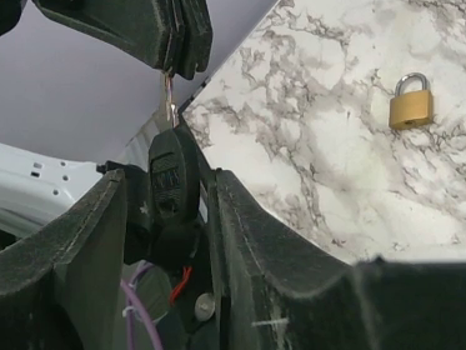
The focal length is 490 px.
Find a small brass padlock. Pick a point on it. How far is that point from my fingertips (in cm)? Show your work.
Where the fingertips would meet: pixel (169, 180), depth ≈ 14.9 cm
Small brass padlock: pixel (411, 109), depth ≈ 43.8 cm
Forward = object depth − fingertip depth = 43.8 − 14.9 = 28.9 cm
Right of the fingertips ≈ 20.6 cm
Down from the fingertips ≈ -2.5 cm
Total distance = √(forward² + right² + down²) = √(28.9² + 20.6² + (-2.5)²) = 35.6 cm
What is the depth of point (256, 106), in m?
0.631
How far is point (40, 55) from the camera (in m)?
0.721
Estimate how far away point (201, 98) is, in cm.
74.5
